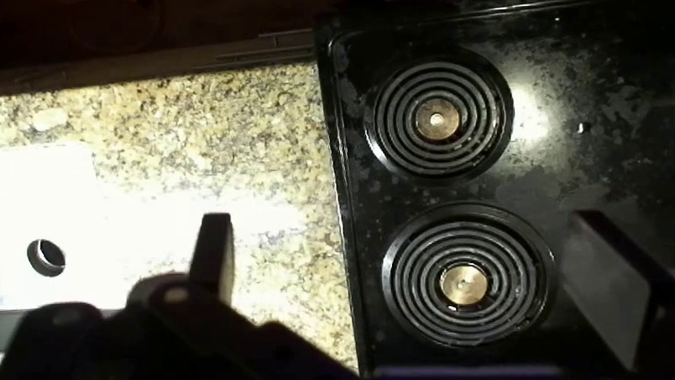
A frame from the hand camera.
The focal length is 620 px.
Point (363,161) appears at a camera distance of 834mm.
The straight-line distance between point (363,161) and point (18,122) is 548mm.
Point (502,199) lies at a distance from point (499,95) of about 142mm.
